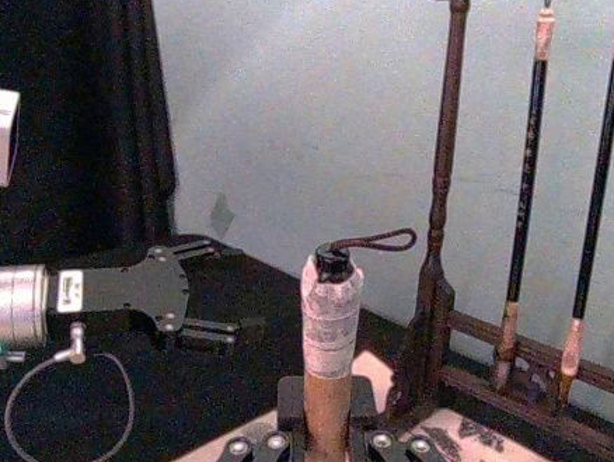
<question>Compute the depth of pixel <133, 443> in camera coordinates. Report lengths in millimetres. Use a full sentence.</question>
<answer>Seen from the camera, pixel <133, 443> lies at a depth of 441 millimetres.</answer>
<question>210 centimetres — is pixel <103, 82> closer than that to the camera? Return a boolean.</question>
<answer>true</answer>
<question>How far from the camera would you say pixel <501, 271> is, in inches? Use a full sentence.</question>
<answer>Along the camera's viewing axis, pixel <501, 271> is 20.6 inches out.</answer>
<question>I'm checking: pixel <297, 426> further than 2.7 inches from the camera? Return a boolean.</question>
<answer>true</answer>
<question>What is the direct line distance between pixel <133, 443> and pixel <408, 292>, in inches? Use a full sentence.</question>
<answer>The actual distance between pixel <133, 443> and pixel <408, 292> is close to 12.7 inches.</answer>
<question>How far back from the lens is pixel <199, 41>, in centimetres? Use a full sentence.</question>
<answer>Pixel <199, 41> lies at roughly 83.0 centimetres from the camera.</answer>
